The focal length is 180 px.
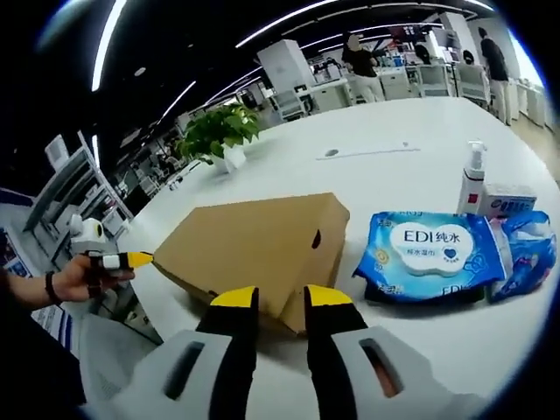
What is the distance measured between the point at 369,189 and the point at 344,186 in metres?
0.056

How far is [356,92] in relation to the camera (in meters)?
2.273

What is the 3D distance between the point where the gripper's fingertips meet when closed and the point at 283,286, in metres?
0.016

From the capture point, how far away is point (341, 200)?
0.334 m

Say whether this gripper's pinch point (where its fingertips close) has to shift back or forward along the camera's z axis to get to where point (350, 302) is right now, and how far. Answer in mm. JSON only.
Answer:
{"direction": "back", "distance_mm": 44}

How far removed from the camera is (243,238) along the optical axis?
8.15 inches

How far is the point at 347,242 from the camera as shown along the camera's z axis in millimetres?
258

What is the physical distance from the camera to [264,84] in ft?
16.617

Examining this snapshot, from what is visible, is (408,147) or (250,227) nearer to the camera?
(250,227)

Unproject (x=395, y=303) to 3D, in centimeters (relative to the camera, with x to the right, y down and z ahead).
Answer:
(12.9, 10.9, 15.8)

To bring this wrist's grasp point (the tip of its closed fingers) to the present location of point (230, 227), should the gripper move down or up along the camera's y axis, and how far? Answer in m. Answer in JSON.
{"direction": "up", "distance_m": 0.028}

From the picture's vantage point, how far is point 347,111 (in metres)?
0.791

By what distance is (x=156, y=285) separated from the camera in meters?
0.377

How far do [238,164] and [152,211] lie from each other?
2.493 ft

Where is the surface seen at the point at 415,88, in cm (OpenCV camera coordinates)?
(193.3, -169.8, 170.4)

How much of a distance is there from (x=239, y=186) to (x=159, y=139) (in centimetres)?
640.4

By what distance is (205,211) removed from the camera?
0.312m

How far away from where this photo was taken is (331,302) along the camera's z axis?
86mm

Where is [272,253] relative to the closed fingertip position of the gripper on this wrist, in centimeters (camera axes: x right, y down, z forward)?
(-1.9, -1.1, 4.4)

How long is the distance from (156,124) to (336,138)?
22.016 ft

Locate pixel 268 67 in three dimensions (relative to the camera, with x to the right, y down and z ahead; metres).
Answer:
(-0.361, -4.042, 4.250)

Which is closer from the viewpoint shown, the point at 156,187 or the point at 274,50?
the point at 274,50

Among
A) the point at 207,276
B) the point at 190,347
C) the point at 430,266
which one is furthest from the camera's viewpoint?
the point at 207,276

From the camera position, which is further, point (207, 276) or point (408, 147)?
point (408, 147)

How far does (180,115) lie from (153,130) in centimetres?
111.6

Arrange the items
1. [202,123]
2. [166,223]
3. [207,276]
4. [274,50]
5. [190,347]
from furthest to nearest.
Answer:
1. [274,50]
2. [166,223]
3. [202,123]
4. [207,276]
5. [190,347]

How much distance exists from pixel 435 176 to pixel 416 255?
21.8 cm
